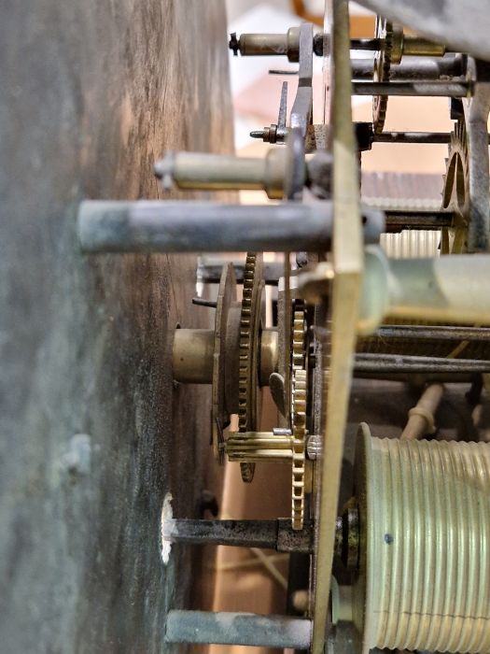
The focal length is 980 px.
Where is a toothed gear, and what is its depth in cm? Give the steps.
Location: (249, 353)
Endpoints: (245, 480), (253, 252)
Apparent size = sqrt((253 - 245)^2 + (480 - 252)^2) = 228 px
Real size ≈ 5.4 cm
Distance = focal length * real size / apparent size = 980 * 5.4 / 228 = 23.2 cm
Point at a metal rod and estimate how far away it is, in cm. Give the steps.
Location: (210, 226)
Endpoints: (78, 226), (381, 226)
Apparent size = 381 - 78 = 303 px
Real size ≈ 5.0 cm
Distance = focal length * real size / apparent size = 980 * 5.0 / 303 = 16.2 cm
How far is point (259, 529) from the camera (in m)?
0.235
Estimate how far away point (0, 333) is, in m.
0.152
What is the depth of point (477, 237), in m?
0.217
